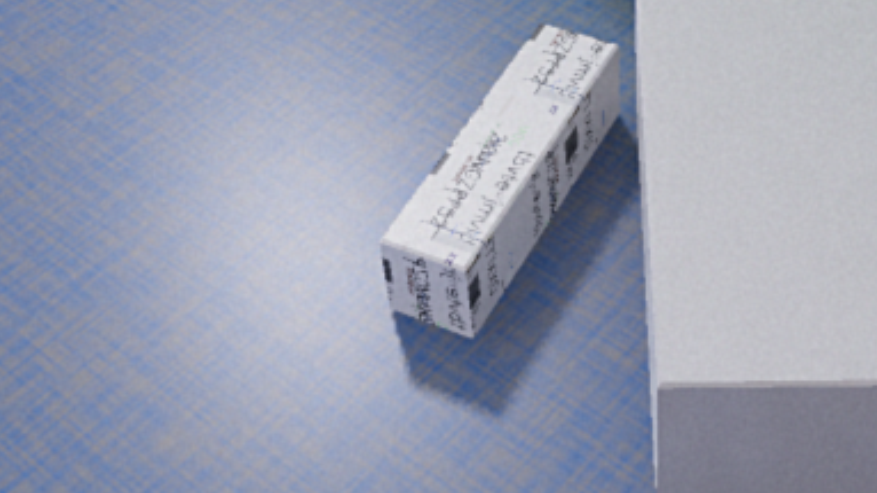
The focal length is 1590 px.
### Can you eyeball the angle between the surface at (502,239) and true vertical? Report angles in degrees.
1 degree

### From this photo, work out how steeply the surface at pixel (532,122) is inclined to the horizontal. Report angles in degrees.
0 degrees

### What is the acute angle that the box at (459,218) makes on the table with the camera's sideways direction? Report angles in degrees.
61 degrees

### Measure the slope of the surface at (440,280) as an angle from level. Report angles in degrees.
90 degrees

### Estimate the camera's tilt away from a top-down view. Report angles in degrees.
43 degrees

